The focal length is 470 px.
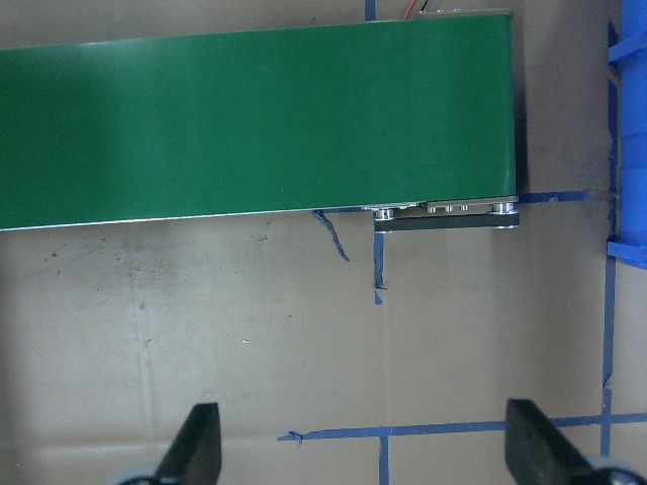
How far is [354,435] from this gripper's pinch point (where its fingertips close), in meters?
0.37

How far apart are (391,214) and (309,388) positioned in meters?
0.21

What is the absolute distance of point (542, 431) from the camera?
0.12 metres

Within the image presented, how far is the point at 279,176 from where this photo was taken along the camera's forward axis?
40.1 centimetres

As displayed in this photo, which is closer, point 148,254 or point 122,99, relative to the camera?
point 122,99

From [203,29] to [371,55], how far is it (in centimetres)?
17.5

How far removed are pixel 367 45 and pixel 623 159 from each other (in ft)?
0.93

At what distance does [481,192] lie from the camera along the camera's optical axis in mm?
401

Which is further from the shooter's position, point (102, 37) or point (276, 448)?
point (276, 448)

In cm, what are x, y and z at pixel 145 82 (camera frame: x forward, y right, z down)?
(39.3, -15.1, -13.4)

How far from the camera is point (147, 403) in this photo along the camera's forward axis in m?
0.50

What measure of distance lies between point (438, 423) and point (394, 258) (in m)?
0.19

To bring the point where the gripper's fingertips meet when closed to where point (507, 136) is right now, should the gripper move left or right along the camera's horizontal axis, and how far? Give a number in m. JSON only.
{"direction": "right", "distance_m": 0.143}

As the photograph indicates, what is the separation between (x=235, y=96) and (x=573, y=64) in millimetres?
331

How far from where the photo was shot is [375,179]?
402 millimetres

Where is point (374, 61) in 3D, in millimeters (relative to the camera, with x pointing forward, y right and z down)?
(392, 41, -152)

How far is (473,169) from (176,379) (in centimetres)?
36.2

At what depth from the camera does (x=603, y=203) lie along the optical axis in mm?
477

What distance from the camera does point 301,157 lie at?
0.40m

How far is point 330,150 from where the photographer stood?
40.0 centimetres

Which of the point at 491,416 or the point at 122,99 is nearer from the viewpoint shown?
the point at 122,99

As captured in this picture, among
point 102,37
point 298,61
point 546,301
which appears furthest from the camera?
point 546,301

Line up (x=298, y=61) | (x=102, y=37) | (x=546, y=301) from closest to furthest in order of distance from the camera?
(x=298, y=61) → (x=102, y=37) → (x=546, y=301)

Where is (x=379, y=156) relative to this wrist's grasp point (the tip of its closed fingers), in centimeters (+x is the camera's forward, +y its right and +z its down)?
(24.0, 3.4, -13.1)

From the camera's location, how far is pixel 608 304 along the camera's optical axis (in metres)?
0.49

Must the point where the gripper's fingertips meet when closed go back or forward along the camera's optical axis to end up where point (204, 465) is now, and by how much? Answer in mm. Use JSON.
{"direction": "back", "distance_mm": 31}

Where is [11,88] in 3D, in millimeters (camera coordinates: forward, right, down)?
(392, -264, -130)
